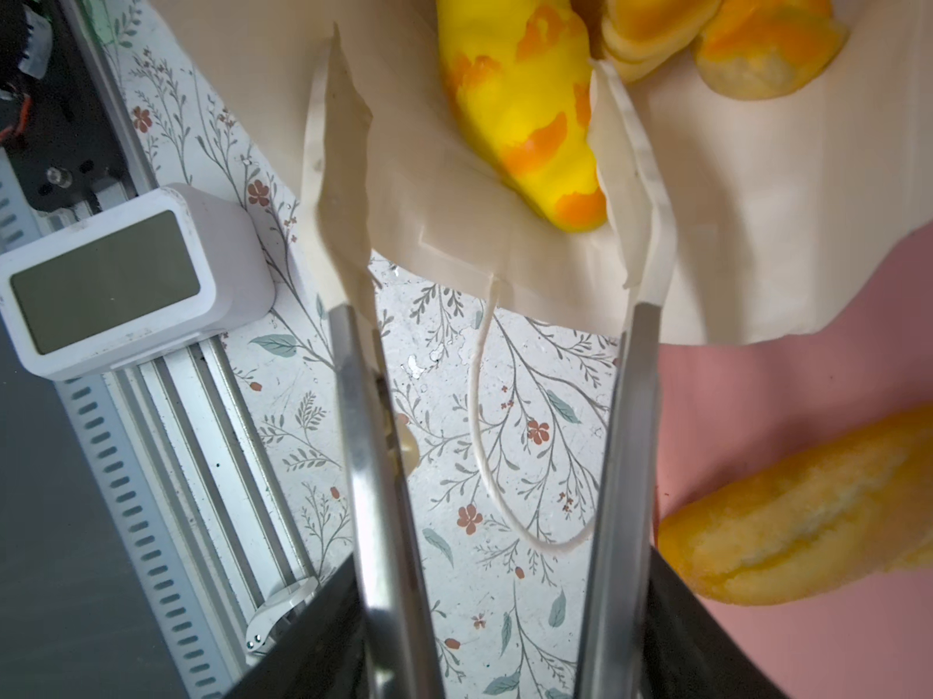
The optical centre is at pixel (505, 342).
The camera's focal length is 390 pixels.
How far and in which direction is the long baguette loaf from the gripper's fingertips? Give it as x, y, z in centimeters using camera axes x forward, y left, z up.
(9.2, -20.1, -1.5)
